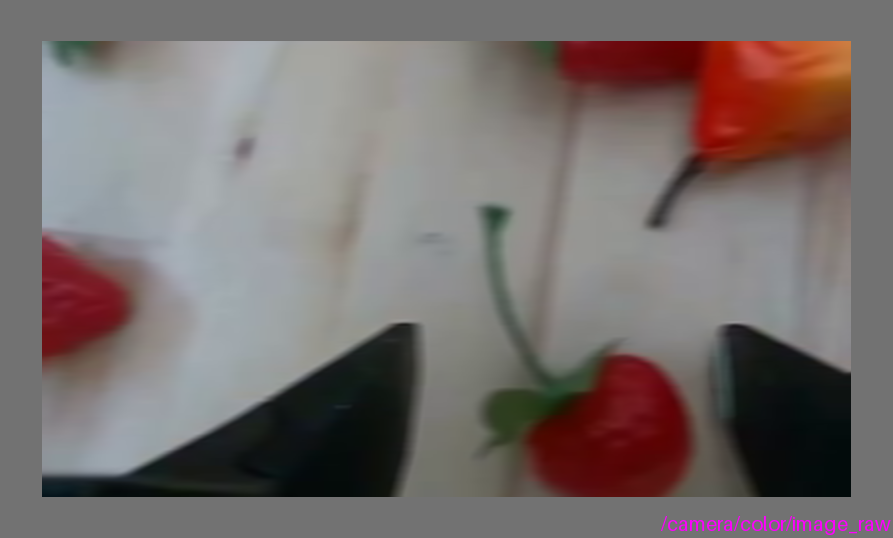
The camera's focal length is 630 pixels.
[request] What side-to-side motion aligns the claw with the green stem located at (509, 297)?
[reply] 1.1 cm to the left.
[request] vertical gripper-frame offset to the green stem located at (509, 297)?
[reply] 0.3 cm up.
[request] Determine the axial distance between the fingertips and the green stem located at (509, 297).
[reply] 1.5 cm.
